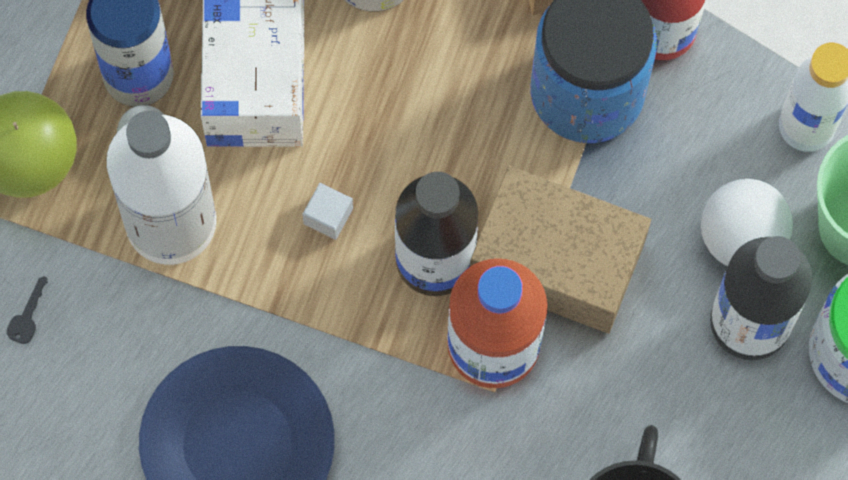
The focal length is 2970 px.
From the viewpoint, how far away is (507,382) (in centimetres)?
216.0

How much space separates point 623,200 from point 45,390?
449mm

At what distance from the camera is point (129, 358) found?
2178 mm

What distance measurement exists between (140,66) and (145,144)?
15.5 centimetres

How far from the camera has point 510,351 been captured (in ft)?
6.80

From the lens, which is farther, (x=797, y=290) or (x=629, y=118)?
(x=629, y=118)

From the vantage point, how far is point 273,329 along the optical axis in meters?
2.19

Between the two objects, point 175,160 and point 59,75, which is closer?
point 175,160

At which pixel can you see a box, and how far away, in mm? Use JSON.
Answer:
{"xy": [565, 245], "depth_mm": 2143}

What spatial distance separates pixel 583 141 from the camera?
221.7 cm

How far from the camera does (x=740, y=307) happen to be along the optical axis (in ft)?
6.80

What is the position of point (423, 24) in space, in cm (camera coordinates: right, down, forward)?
(0.0, -16.3, 225.2)

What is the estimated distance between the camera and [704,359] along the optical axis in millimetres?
2181

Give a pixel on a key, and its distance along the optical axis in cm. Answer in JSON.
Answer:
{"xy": [25, 320], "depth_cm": 218.2}

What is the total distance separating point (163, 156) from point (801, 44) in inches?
49.74

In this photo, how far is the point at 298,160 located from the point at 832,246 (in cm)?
40.0

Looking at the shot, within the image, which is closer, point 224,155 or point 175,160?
point 175,160

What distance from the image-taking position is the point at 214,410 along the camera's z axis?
2.16 meters

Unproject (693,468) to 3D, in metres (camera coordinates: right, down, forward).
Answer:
(0.195, 0.166, 2.158)
